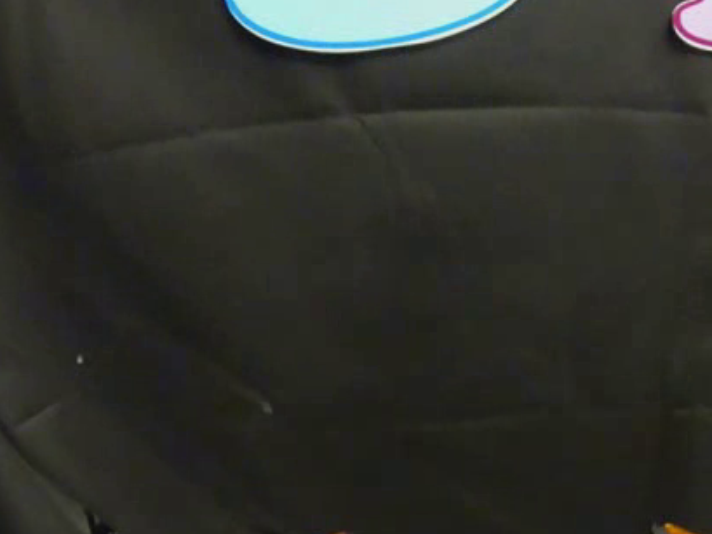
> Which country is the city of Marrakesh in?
Morocco
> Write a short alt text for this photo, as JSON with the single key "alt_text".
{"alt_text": "Dark creased fabric with partly visible pale blue and pink rounded shapes along the top edge"}
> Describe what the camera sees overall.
Most of the view is a dark, creased surface that looks like black cloth. At the top edge there is part of a pale blue rounded shape with a brighter blue outline, and a bit of a pink one sits in the top right corner. Small bits of orange show along the bottom edge.
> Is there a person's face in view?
No, there isn't.
> Could you estimate how far the black cloth wall at (493, 289) is from the camera in cm?
The camera is separated from the black cloth wall at (493, 289) by 51.6 cm.
> How far is the surface at (686, 343) from where the picture was taken in cm?
Relative to the camera, the surface at (686, 343) sits at a depth of 49.8 cm.
> How far would I have to move to get from the surface at (73, 374) to the black cloth wall at (493, 289) in a straight line in cm?
A straight line from the surface at (73, 374) to the black cloth wall at (493, 289) would be 53.7 cm long.
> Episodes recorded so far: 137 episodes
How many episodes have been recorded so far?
So far, 137 episodes have been recorded.
